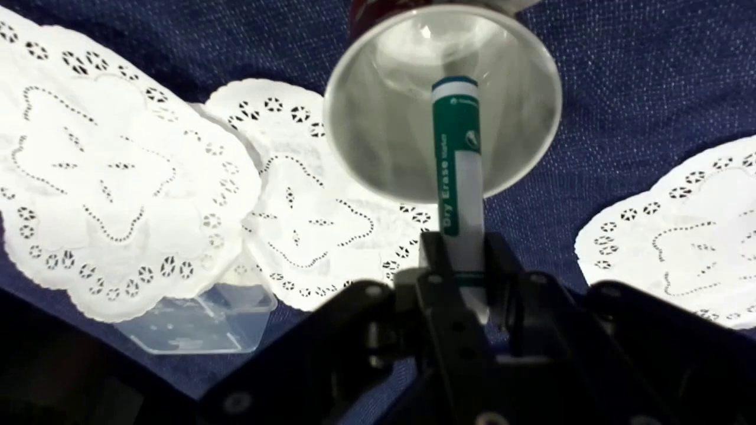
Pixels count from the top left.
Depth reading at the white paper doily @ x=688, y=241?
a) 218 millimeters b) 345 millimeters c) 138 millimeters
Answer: b) 345 millimeters
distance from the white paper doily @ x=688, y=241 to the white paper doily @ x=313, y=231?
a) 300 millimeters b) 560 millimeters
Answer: a) 300 millimeters
